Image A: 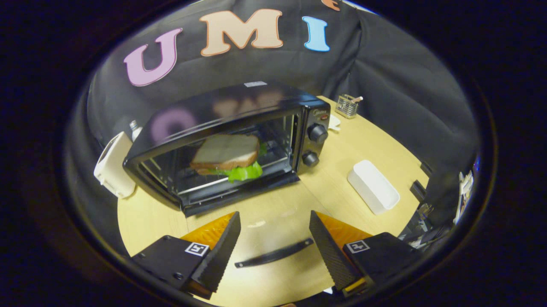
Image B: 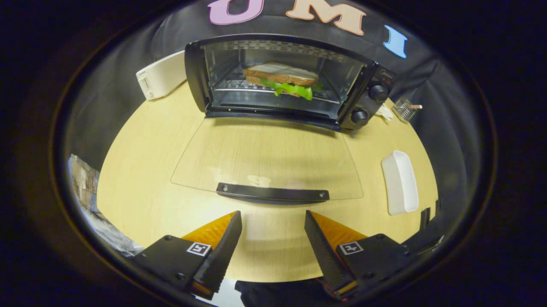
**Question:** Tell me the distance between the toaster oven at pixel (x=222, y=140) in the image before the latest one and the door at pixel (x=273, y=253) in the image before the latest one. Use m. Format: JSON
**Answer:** {"estimate_m": 0.266}

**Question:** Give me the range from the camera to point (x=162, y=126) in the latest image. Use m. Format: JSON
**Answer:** {"estimate_m": 0.246}

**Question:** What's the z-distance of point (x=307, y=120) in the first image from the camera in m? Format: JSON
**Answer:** {"estimate_m": 0.206}

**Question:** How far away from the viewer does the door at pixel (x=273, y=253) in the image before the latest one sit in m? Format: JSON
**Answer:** {"estimate_m": 0.191}

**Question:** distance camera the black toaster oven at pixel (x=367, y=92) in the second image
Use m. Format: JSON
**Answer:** {"estimate_m": 0.175}

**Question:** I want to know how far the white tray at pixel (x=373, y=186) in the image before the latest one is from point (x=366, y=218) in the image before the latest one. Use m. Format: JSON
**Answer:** {"estimate_m": 0.086}

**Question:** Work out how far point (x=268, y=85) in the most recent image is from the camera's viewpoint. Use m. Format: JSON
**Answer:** {"estimate_m": 0.209}

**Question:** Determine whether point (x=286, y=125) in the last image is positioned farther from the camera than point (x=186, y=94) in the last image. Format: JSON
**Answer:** {"estimate": false}

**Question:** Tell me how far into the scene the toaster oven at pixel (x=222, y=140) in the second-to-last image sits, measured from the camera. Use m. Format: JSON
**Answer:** {"estimate_m": 0.266}

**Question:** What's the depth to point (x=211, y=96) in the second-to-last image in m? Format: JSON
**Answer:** {"estimate_m": 0.235}

